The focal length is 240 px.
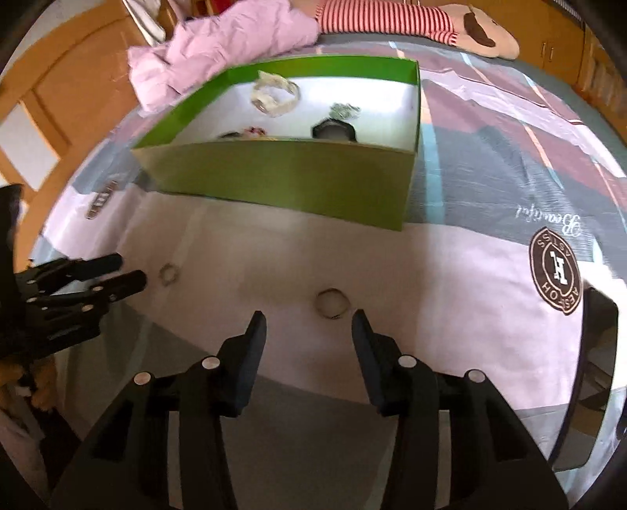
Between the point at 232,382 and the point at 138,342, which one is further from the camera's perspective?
the point at 138,342

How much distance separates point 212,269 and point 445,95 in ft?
1.17

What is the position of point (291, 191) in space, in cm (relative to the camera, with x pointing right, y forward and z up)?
(-1.3, 17.5, 4.7)

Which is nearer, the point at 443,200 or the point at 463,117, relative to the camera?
the point at 443,200

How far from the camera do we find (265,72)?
26.0cm

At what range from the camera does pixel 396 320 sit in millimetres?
141

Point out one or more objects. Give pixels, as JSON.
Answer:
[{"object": "ring", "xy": [332, 303]}]

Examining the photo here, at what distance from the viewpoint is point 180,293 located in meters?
0.18

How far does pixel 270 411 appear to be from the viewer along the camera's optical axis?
0.12 meters

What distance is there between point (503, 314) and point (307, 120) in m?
0.29

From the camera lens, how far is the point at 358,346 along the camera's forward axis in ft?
0.33

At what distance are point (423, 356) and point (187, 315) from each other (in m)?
0.17

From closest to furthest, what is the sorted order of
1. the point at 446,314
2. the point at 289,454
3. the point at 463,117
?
the point at 289,454
the point at 446,314
the point at 463,117

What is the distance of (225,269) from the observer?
0.18 meters

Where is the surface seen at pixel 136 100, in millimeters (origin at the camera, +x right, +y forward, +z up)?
(-529, 480, 474)

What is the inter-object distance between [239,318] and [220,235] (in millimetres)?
77

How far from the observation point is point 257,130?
0.886ft

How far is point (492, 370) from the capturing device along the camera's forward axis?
110 mm
